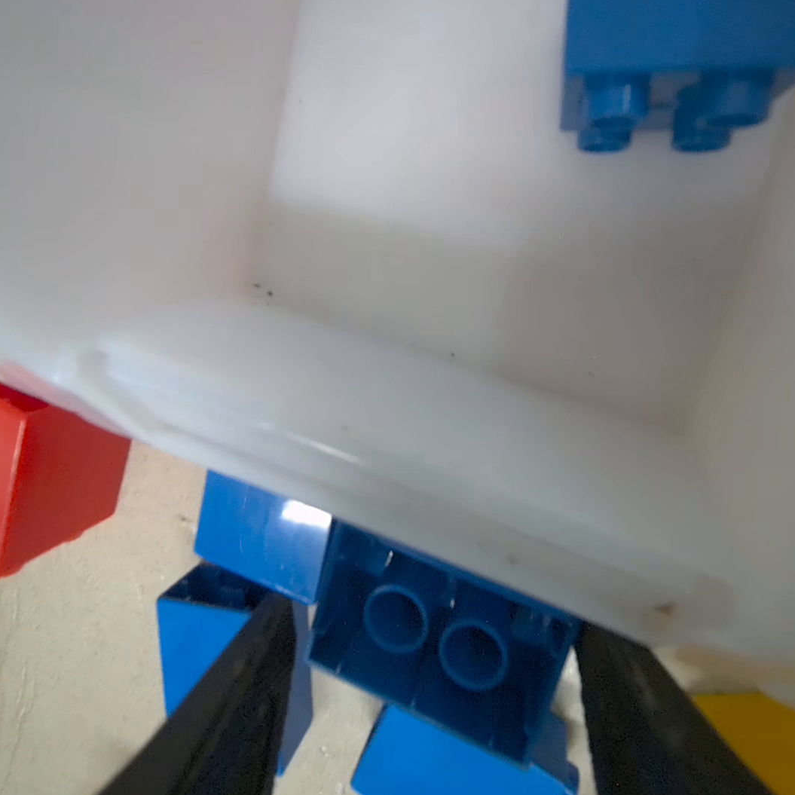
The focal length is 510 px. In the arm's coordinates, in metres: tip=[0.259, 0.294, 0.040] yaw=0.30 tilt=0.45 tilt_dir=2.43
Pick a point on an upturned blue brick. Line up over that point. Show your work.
Upturned blue brick: at (441, 652)
Where the gripper would land: (440, 608)
Gap right in the image ≈ 0.001 m
Gap up in the image ≈ -0.007 m
Image right, in the arm's axes = (cos(yaw), sin(yaw)) = (cos(0.30), sin(0.30)) = (0.955, 0.296)
Image up, in the arm's axes = (-sin(yaw), cos(yaw)) = (-0.296, 0.955)
Move = gap right · image right + gap up · image up = 0.001 · (0.955, 0.296) + (-0.007) · (-0.296, 0.955) = (0.003, -0.006) m
Goal = tip + move = (0.259, 0.294) + (0.003, -0.006) = (0.262, 0.288) m
Length of the move = √(0.003² + (-0.006)²) = 0.007 m
Already lined up (within 0.02 m)? 0.007 < 0.02, so yes
